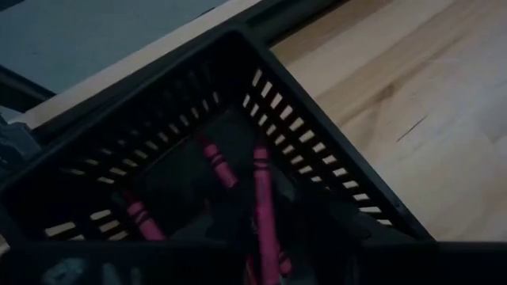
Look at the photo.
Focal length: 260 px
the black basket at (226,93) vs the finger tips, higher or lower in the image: higher
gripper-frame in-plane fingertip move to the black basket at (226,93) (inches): 1.0 to the left and 1.3 up
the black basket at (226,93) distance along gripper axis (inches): 1.7
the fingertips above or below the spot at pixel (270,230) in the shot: above
